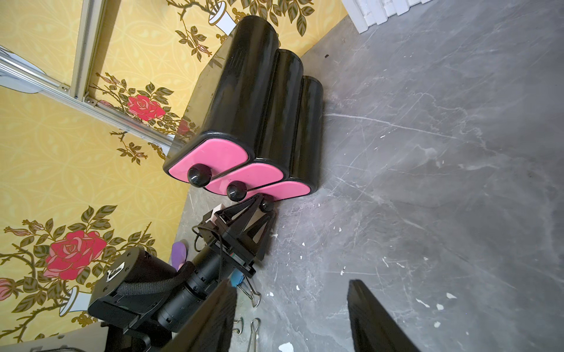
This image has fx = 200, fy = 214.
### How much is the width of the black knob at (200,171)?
around 3.0 cm

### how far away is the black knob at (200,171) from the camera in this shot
around 26.4 cm

